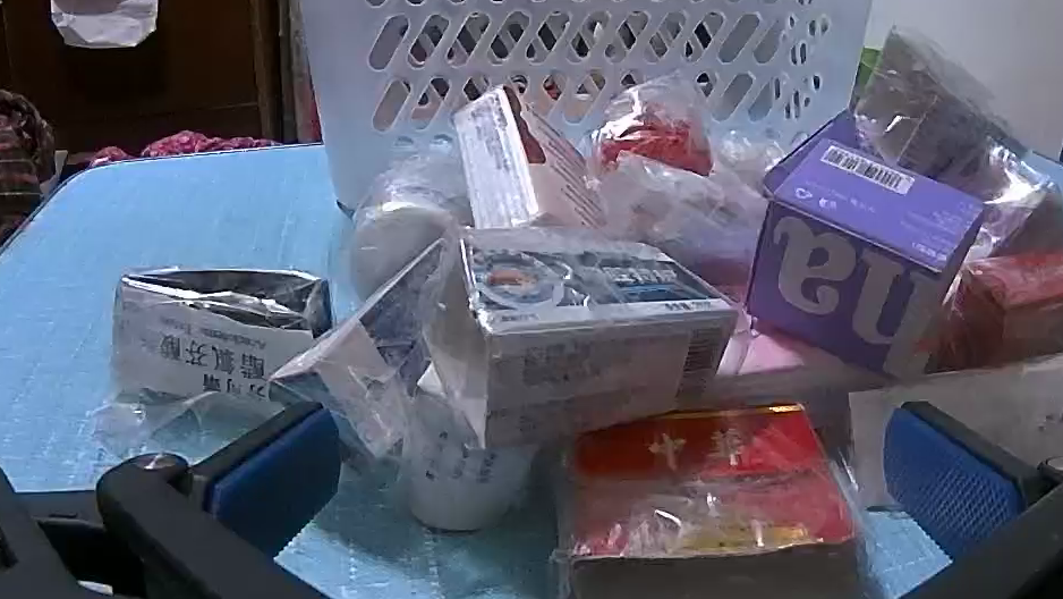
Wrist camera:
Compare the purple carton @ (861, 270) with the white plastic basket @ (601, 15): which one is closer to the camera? The purple carton.
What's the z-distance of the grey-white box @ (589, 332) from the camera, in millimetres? 170 mm.
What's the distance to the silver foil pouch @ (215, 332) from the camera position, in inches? 8.0 in.
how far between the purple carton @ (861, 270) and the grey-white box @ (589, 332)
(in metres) 0.073 m.
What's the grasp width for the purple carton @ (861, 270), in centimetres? 5.0 cm.
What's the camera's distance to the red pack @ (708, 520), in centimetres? 16.2 cm.
